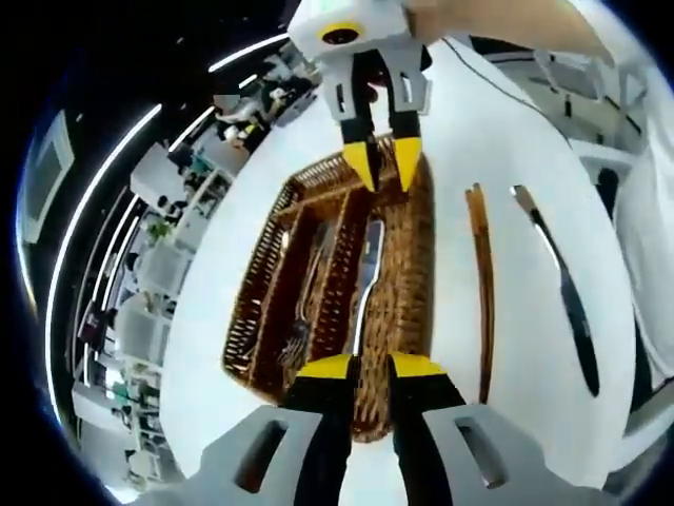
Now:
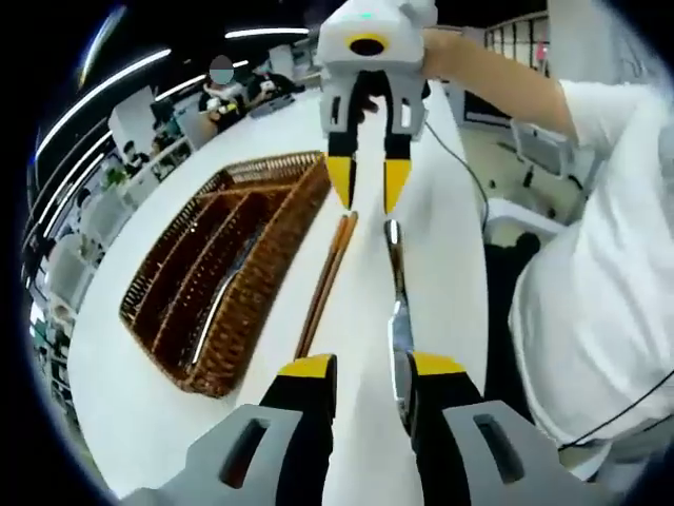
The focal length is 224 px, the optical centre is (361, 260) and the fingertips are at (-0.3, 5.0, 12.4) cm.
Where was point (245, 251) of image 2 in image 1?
[374, 257]
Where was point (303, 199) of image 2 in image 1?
[420, 183]
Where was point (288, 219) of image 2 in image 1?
[418, 209]
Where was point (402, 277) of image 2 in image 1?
[553, 242]
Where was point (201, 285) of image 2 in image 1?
[332, 312]
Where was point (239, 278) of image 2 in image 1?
[405, 292]
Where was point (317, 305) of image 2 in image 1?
[488, 298]
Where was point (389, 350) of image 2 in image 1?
[566, 323]
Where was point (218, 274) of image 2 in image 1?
[347, 293]
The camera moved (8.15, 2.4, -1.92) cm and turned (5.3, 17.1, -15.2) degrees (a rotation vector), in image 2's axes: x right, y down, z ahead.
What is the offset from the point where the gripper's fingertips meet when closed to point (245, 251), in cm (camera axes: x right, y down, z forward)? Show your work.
Same point in image 1: (374, 257)
Lens distortion: too large to triangulate
Depth: about 25.6 cm
Right of the camera: about -14.7 cm
Down from the camera: about -1.2 cm
From the fingertips = (right, down, depth) - fingertips = (-14.7, -1.2, 25.6) - (-0.3, 5.0, 12.4) = (-14.4, -6.2, 13.2) cm
Between the fingers? no
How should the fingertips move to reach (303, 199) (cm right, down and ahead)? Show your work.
Same point in image 1: (420, 183)
Lens distortion: too large to triangulate
Depth: about 26.0 cm
Right of the camera: about -7.1 cm
Down from the camera: about -7.5 cm
From the fingertips = (right, down, depth) - fingertips = (-7.1, -7.5, 26.0) - (-0.3, 5.0, 12.4) = (-6.8, -12.5, 13.6) cm
Between the fingers? no
